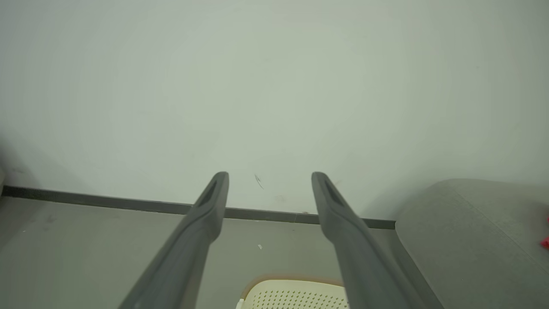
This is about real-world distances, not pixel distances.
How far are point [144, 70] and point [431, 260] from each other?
832 millimeters

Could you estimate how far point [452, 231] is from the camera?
483 millimeters

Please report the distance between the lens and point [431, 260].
521 millimeters

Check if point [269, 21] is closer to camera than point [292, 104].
Yes

